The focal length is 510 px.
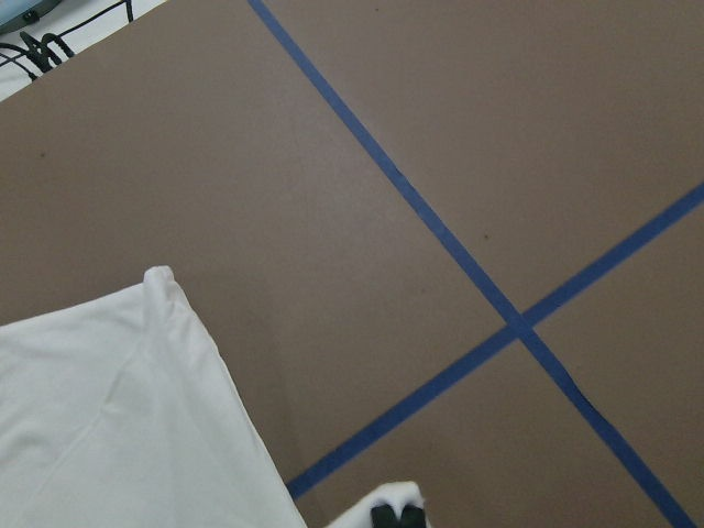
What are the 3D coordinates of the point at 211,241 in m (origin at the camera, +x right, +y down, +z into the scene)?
(-0.100, -0.015, 0.360)

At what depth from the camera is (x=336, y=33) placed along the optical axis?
1.355ft

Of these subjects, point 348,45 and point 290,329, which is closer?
point 290,329

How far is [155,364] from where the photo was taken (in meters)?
0.329

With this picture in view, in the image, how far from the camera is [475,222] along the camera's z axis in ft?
1.106

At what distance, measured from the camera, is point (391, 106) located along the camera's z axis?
380mm

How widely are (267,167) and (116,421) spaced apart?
0.199 meters

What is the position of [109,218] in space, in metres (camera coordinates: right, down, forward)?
(-0.182, -0.033, 0.379)

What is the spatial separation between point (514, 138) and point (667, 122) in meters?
0.101

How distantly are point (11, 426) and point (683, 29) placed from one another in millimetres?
541

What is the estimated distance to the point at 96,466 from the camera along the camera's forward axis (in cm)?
31.1

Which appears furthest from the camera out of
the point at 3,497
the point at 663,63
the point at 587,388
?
the point at 663,63

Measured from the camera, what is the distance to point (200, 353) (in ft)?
1.070

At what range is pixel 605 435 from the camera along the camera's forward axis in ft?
0.922

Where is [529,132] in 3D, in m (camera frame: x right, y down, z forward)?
(0.123, -0.091, 0.355)

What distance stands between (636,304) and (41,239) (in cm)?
41.3

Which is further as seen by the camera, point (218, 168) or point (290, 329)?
point (218, 168)

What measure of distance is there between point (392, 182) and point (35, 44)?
39.2 centimetres

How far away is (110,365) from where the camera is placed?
33.4cm

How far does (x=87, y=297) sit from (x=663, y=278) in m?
0.378

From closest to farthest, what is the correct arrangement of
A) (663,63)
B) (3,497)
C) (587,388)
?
(587,388)
(3,497)
(663,63)

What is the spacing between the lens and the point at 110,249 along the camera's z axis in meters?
0.369

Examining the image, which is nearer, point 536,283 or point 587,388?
point 587,388
